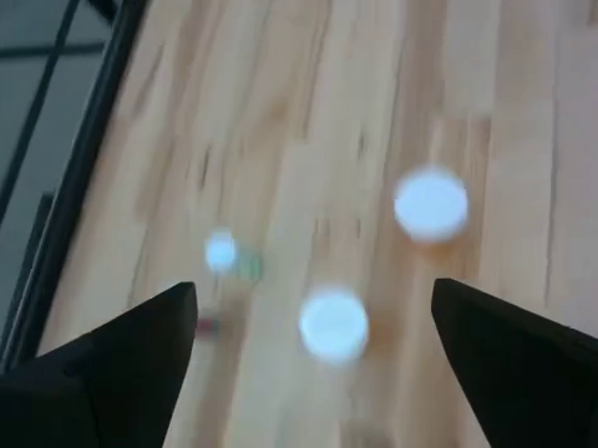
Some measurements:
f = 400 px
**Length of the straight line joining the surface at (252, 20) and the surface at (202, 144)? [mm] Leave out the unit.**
154

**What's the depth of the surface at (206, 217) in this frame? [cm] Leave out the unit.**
38.8

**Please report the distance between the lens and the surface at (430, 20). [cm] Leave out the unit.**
38.0

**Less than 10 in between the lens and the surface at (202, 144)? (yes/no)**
no

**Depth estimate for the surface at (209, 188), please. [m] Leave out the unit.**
0.397

